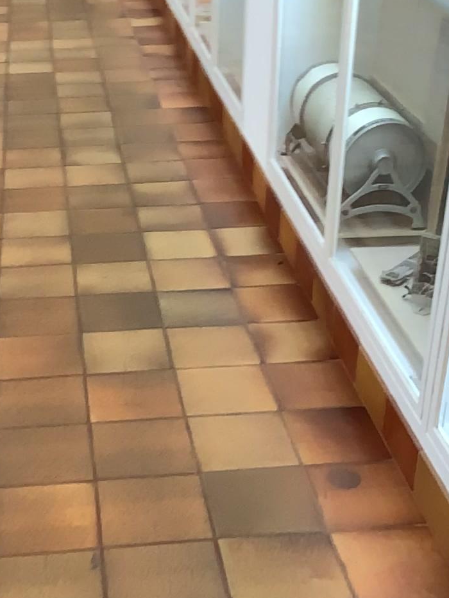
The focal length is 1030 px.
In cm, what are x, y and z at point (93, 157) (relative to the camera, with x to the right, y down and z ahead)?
(-56, -60, 443)

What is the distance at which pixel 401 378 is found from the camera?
248cm

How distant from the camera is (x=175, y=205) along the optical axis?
13.0 ft

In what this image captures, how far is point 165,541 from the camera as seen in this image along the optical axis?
2223 millimetres

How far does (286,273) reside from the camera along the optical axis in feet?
11.4

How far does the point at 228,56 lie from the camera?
4866 millimetres

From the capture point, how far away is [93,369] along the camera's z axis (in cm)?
287

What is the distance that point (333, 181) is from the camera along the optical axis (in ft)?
10.7

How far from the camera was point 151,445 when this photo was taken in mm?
2545

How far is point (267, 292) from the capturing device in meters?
3.34

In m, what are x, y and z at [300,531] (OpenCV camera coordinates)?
(0.17, 0.52, 2.26)

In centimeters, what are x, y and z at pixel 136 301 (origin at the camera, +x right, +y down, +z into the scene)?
(-28, 1, 325)
